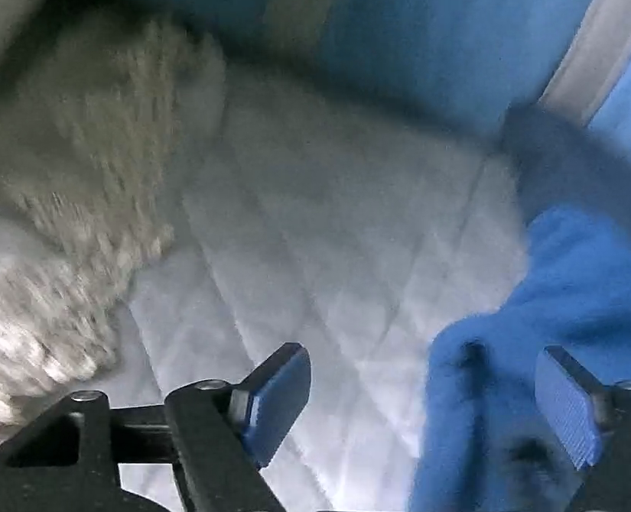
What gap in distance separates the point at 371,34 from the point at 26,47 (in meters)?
0.240

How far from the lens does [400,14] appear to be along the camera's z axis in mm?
338

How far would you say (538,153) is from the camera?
0.298 m

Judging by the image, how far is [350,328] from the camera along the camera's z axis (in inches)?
10.81

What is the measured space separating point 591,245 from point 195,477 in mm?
227

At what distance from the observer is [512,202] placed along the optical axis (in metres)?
0.373

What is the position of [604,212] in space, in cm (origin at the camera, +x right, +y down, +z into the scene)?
(14.5, -2.2, 25.9)

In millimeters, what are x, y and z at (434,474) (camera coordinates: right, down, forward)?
(44, 86, 206)

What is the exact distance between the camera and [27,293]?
0.749ft

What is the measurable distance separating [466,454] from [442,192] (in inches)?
7.74

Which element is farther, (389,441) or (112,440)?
(389,441)

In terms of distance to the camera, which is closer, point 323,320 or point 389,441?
point 389,441

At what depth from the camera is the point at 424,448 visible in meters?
0.219

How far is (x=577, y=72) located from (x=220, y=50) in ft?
0.826

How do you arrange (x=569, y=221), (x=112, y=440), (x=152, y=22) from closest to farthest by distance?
1. (x=112, y=440)
2. (x=569, y=221)
3. (x=152, y=22)

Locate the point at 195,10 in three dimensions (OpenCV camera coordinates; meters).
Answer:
(-0.089, -0.166, 0.360)

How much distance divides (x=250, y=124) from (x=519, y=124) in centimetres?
17.2

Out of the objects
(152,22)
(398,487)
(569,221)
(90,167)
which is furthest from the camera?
(152,22)

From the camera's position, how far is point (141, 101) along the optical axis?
1.069 ft

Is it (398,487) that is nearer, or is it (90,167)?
(398,487)

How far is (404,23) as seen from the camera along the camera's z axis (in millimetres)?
341

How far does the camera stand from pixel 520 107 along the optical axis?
34.4 cm

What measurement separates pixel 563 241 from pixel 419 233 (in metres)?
0.100
